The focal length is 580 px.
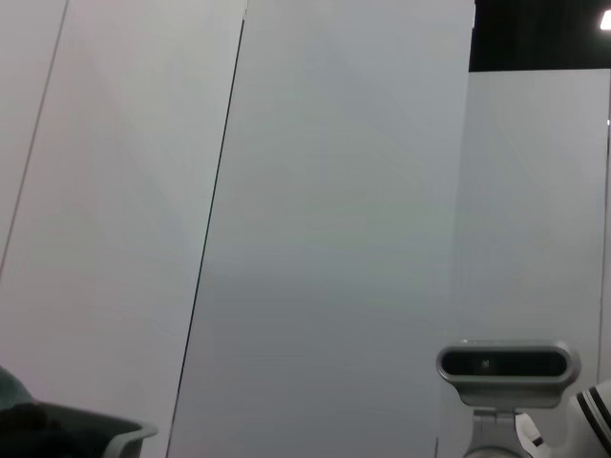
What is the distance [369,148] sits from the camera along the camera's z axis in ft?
3.162

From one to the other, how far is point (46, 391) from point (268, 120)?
57.6 centimetres

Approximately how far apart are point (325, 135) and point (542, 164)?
2.615ft

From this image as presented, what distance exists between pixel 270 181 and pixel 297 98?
0.159 m

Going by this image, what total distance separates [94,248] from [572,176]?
1.241 meters

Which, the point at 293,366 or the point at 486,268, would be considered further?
the point at 486,268

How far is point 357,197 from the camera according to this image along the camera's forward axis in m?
0.943

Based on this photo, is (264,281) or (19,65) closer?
(19,65)

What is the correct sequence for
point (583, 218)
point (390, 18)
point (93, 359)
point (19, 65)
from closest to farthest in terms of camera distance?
1. point (19, 65)
2. point (93, 359)
3. point (390, 18)
4. point (583, 218)

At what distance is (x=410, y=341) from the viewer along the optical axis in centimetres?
86.7

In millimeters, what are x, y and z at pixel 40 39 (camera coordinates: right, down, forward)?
(-256, -191, 582)

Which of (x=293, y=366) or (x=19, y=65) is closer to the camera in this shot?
(x=19, y=65)

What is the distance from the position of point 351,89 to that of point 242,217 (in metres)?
0.289

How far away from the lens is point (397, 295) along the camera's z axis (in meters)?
0.889

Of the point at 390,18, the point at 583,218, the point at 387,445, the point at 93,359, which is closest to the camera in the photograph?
the point at 93,359

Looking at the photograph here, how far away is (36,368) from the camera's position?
23.59 inches

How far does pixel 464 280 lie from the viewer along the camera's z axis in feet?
4.854

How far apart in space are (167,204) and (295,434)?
1.265ft

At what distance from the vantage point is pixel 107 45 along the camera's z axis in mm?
688

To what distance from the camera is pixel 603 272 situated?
139.1 centimetres

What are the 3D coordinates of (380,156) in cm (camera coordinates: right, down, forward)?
(13.3, -12.5, 95.7)

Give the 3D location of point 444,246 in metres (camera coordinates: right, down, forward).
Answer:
(0.223, 0.023, 0.897)

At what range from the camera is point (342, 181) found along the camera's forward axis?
0.955 metres
